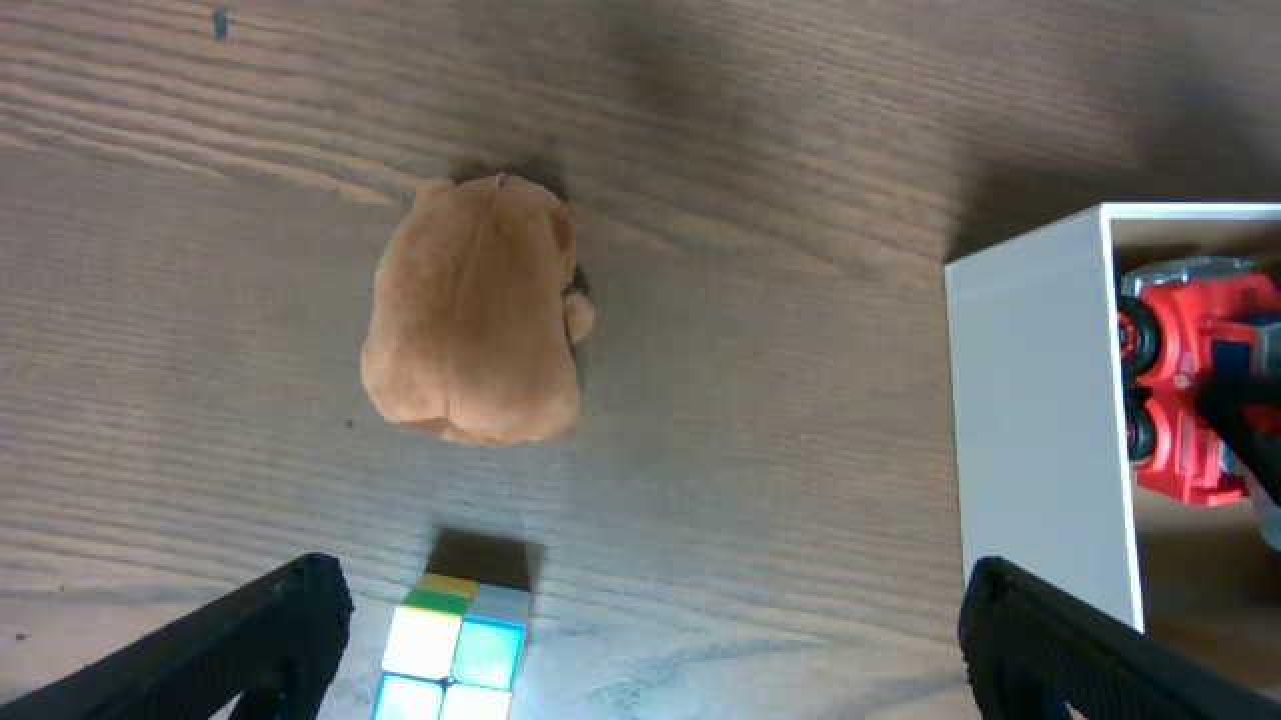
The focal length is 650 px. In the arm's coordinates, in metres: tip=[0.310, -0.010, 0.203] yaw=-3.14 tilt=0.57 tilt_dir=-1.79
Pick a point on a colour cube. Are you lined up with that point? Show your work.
Colour cube: pixel (459, 641)
Going straight down, the gripper lands at: (577, 478)
Offset right in the image: about -0.046 m
Offset up in the image: about -0.060 m
Image right, in the arm's axes = (cos(yaw), sin(yaw)) = (cos(-3.14), sin(-3.14)) = (-1.000, -0.002)
Image up, in the arm's axes = (-sin(yaw), cos(yaw)) = (0.002, -1.000)
Move = offset right * image right + offset up * image up = -0.046 * (-1.000, -0.002) + (-0.060) * (0.002, -1.000) = (0.046, 0.060) m
New position = tip + move = (0.310, -0.010) + (0.046, 0.060) = (0.356, 0.050) m
Length of the move = sqrt(0.046^2 + 0.060^2) = 0.076 m
Lined up (within 0.02 m)? 0.076 >= 0.02, so no
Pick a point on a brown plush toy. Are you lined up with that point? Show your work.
Brown plush toy: pixel (477, 311)
Going straight down, the gripper lands at: (577, 478)
Offset right in the image: about -0.040 m
Offset up in the image: about 0.063 m
Image right, in the arm's axes = (cos(yaw), sin(yaw)) = (cos(-3.14), sin(-3.14)) = (-1.000, -0.002)
Image up, in the arm's axes = (-sin(yaw), cos(yaw)) = (0.002, -1.000)
Move = offset right * image right + offset up * image up = -0.040 * (-1.000, -0.002) + 0.063 * (0.002, -1.000) = (0.040, -0.063) m
New position = tip + move = (0.310, -0.010) + (0.040, -0.063) = (0.350, -0.073) m
Length of the move = sqrt(0.040^2 + (-0.063)^2) = 0.075 m
Lined up (within 0.02 m)? 0.075 >= 0.02, so no
